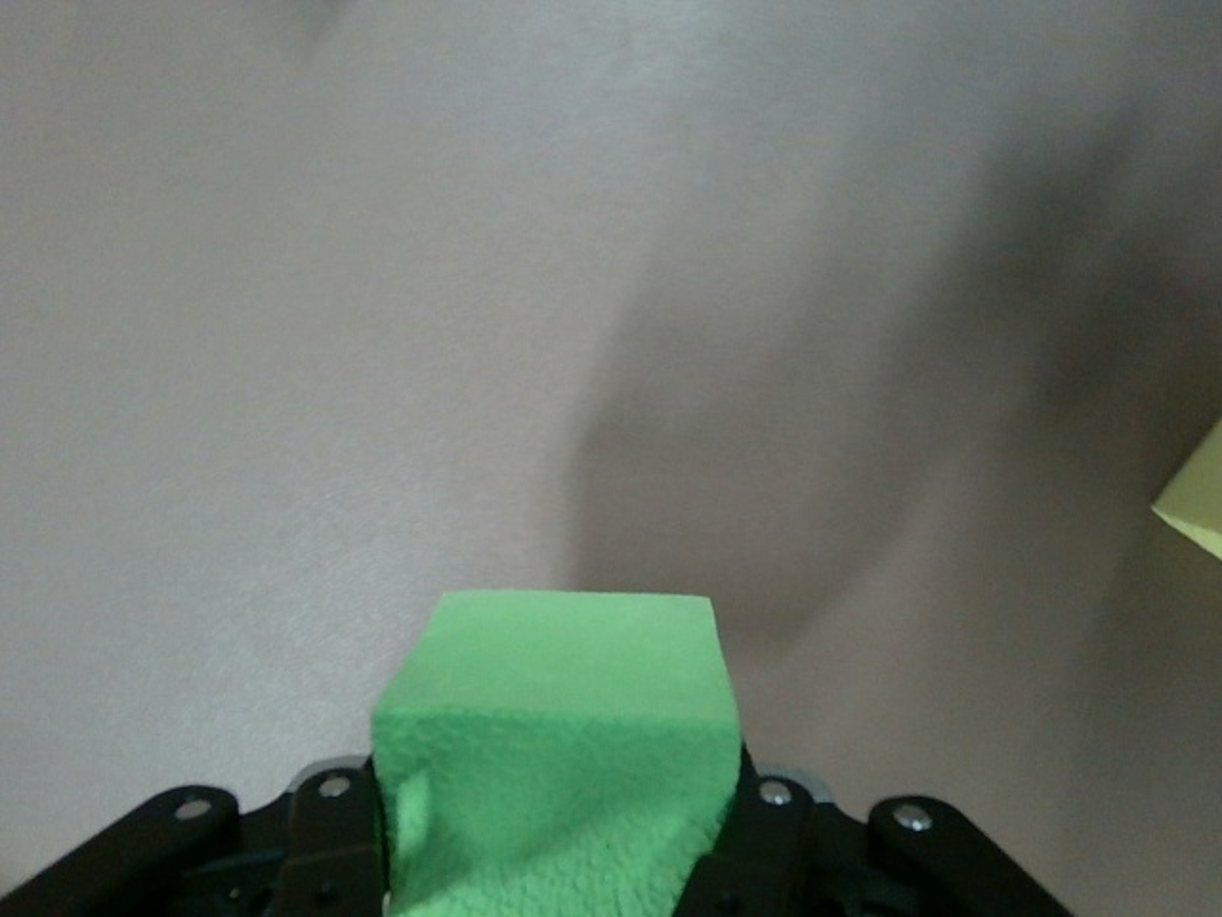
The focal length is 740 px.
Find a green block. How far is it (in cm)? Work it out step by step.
Location: (558, 736)
Opposite edges: (375, 754), (737, 754)
Apparent span = 737 - 375 = 362 px
Physical span ~ 5.7 cm
Distance = focal length * physical span / apparent span = 740 * 5.7 / 362 = 11.7 cm
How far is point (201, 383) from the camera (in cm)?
21.2
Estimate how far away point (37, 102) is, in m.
0.20
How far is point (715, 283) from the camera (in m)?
0.20
